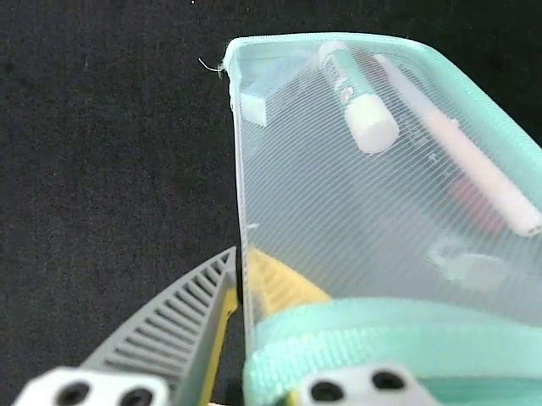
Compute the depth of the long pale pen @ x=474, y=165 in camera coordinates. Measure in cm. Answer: 18.3 cm
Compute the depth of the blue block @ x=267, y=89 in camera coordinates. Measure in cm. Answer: 23.2 cm
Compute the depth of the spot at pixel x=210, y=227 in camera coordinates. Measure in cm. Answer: 26.3 cm
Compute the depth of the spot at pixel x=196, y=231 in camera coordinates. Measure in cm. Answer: 26.4 cm
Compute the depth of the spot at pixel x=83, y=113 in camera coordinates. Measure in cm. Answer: 25.9 cm
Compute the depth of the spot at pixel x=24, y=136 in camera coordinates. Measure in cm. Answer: 26.1 cm
